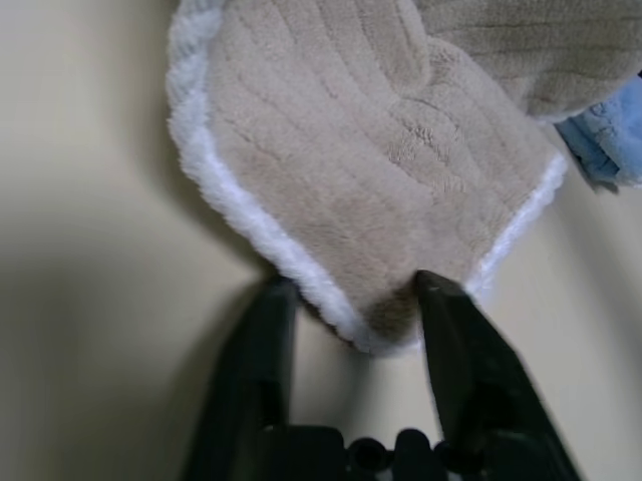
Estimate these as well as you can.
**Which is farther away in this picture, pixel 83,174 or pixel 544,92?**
pixel 544,92

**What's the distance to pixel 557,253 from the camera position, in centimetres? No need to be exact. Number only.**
25

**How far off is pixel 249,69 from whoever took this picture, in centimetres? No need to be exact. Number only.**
12

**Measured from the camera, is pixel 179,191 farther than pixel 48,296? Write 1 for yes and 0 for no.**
1

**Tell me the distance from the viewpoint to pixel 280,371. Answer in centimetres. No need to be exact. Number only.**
8

